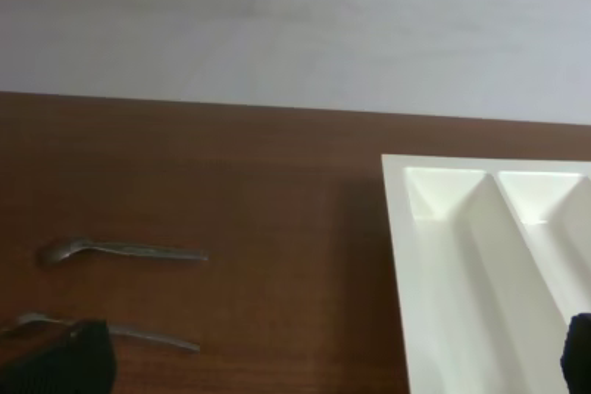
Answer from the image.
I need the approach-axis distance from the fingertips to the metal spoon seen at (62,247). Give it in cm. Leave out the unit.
23.7
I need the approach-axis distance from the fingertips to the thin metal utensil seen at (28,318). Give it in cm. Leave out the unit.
16.6
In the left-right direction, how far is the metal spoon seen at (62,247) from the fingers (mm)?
220 to the left
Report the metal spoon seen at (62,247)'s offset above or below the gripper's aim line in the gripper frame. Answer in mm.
144 down
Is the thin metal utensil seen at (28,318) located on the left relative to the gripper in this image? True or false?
True
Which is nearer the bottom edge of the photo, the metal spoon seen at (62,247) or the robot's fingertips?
The robot's fingertips
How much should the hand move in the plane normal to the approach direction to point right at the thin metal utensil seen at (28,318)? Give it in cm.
20.6 to the left and 15.0 down
